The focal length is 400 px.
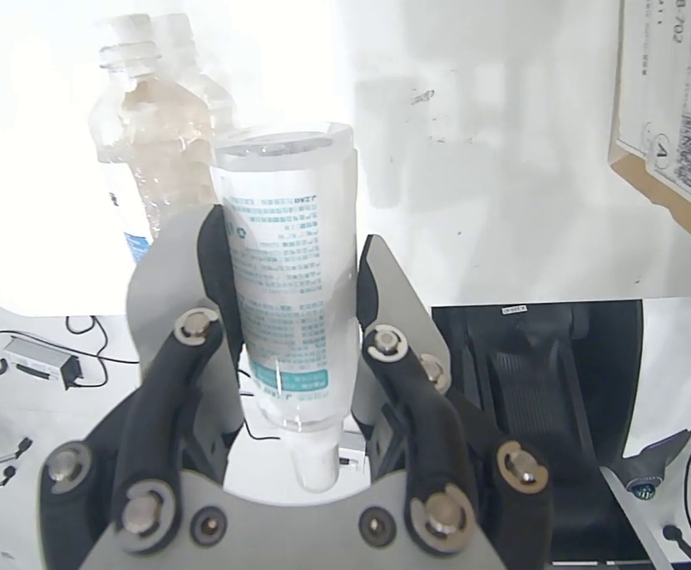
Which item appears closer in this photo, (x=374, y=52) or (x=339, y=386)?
(x=339, y=386)

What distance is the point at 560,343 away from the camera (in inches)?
29.61

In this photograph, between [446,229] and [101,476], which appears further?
[446,229]

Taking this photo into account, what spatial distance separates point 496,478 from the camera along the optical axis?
7.5cm

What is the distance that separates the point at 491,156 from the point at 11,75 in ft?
1.027

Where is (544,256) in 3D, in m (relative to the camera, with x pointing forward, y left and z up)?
(0.270, -0.128, 0.019)

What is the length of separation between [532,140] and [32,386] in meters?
1.983

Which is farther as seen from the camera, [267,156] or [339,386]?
[339,386]

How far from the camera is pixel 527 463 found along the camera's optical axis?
77 mm

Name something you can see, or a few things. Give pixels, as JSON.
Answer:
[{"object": "soft clear tube", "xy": [288, 193]}, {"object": "clear plastic bottle", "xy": [144, 131]}]

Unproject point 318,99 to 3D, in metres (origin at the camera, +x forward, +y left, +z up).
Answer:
(0.222, 0.015, 0.107)

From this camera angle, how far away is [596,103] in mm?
212

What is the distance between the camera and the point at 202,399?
0.084 metres

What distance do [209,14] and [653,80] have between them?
21.8 centimetres

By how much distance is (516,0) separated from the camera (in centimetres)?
18.6

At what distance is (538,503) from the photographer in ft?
0.239

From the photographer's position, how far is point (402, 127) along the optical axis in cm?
22.9

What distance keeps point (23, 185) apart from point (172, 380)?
1.004 ft
